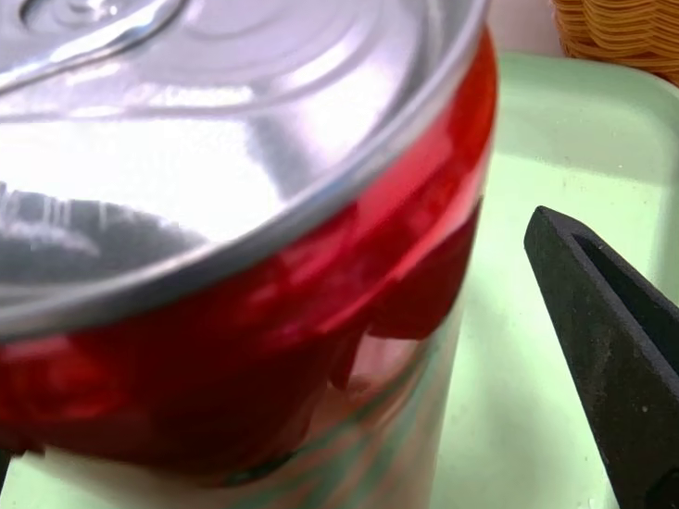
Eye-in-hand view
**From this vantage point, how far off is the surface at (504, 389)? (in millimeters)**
Roughly 179 millimetres

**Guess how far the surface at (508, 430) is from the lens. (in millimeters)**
Roughly 172 millimetres

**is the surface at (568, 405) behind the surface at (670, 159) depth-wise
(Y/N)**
N

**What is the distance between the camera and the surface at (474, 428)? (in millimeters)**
Roughly 173 millimetres

